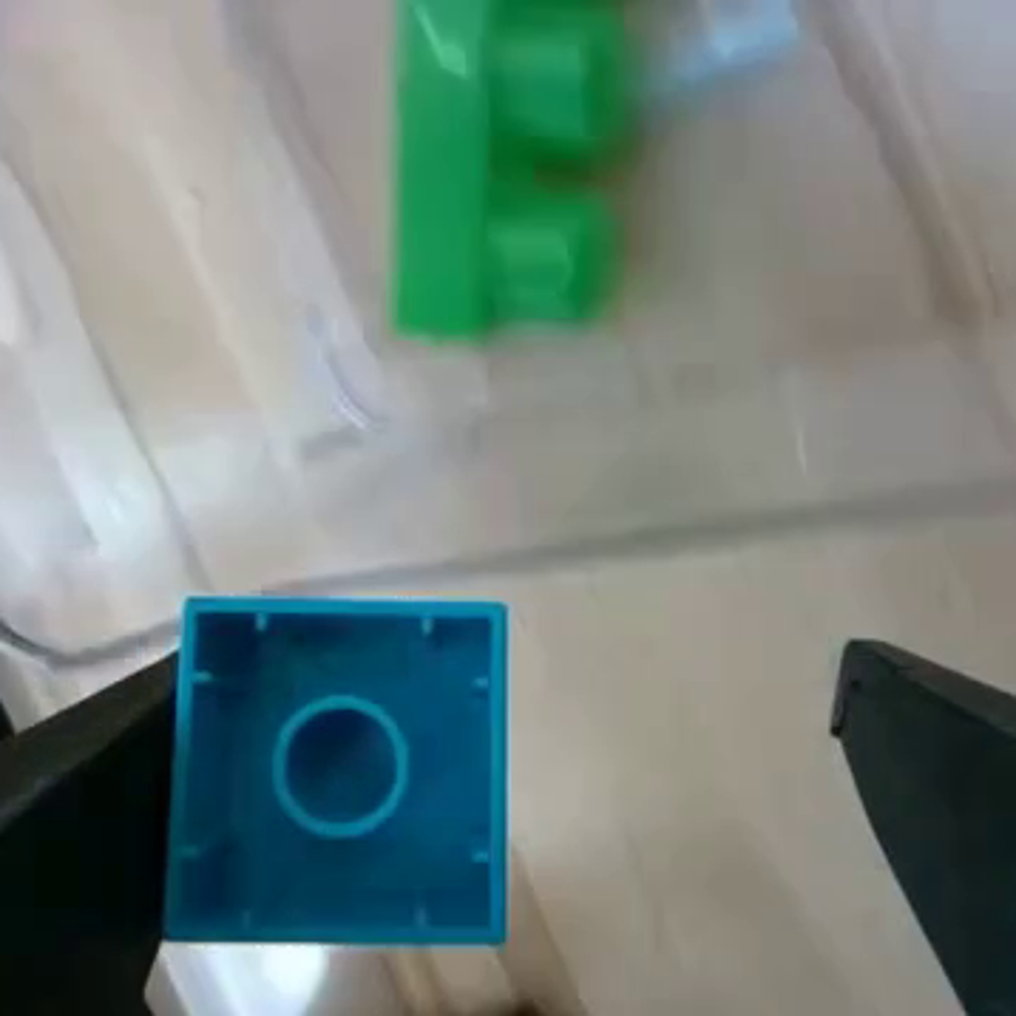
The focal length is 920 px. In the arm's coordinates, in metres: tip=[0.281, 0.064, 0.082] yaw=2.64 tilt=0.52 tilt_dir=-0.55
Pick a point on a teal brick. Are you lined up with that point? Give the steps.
Teal brick: at (344, 767)
Where the gripper would land: (536, 681)
Error right in the image ≈ -0.004 m
Error up in the image ≈ 0.006 m (measured parallel to the ground, though from here the point appears below the landing spot)
Image right, in the arm's axes = (cos(yaw), sin(yaw)) = (cos(2.64), sin(2.64)) = (-0.877, 0.481)
Image up, in the arm's axes = (-sin(yaw), cos(yaw)) = (-0.481, -0.877)
Move = error right * image right + error up * image up = -0.004 * (-0.877, 0.481) + 0.006 * (-0.481, -0.877) = (0.001, -0.007) m
New position = tip + move = (0.281, 0.064) + (0.001, -0.007) = (0.282, 0.057) m
Distance to move = sqrt(0.001^2 + (-0.007)^2) = 0.007 m
Lined up (within 0.02 m)? 0.007 < 0.02, so yes
